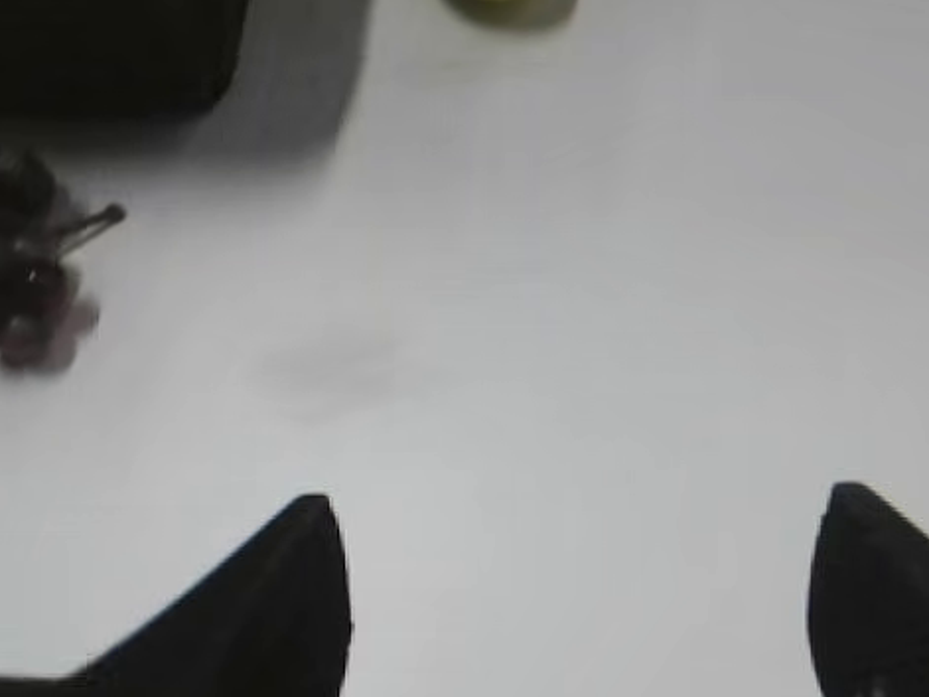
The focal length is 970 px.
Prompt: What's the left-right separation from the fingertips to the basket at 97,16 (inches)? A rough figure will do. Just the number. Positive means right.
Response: -6

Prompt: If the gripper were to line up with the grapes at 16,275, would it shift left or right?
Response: left

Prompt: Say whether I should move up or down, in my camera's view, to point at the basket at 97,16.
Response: up

